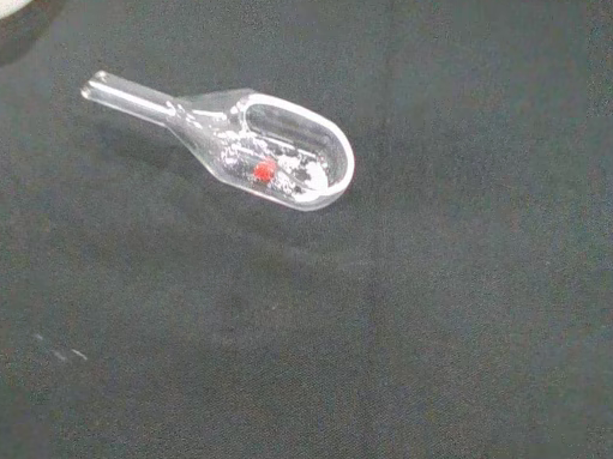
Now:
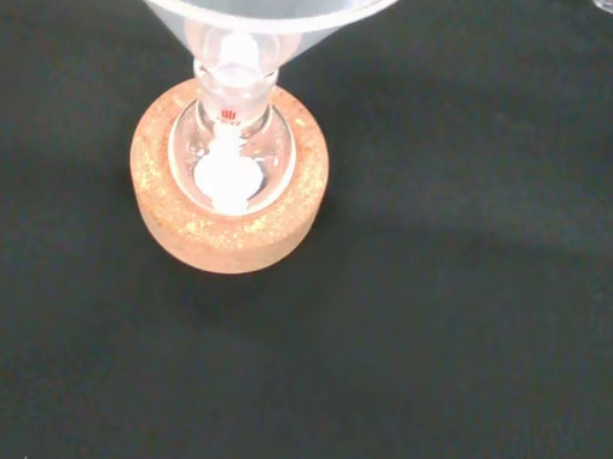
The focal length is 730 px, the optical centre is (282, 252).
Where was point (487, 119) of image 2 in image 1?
[24, 340]
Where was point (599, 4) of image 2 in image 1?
[221, 175]
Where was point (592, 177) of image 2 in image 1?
[166, 422]
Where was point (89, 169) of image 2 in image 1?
out of view
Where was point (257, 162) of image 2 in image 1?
out of view
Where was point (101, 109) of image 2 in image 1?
out of view
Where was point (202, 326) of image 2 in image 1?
out of view
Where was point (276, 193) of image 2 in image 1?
out of view
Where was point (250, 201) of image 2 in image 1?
out of view
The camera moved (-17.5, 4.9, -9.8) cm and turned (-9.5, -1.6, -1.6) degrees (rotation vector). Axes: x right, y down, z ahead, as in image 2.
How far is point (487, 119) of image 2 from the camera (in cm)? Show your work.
Same point in image 1: (24, 340)
Lens distortion: small
With the camera's turn undone = (24, 340) rotated by (9.5, 1.6, 1.6) degrees = (47, 211)
Parallax in x = 47 − 487 = -440 px
Pixels from centre = 47 − 282 = -235 px
Depth = (focal length × move right − pixels from centre × move ahead) / parallax = (730 × (-17.5) − (-235) × (-9.8)) / (-440) = (-12775 − 2303) / (-440) = -15078 / (-440) = 34.3 cm
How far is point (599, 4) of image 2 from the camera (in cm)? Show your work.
Same point in image 1: (221, 175)
Lens distortion: small
With the camera's turn undone = (221, 175) rotated by (9.5, 1.6, 1.6) degrees = (244, 48)
Parallax in x = 244 − 599 = -355 px
Pixels from centre = 244 − 282 = -38 px
Depth = (focal length × move right − pixels from centre × move ahead) / parallax = (730 × (-17.5) − (-38) × (-9.8)) / (-355) = (-12775 − 372.4) / (-355) = -13147.4 / (-355) = 37.0 cm
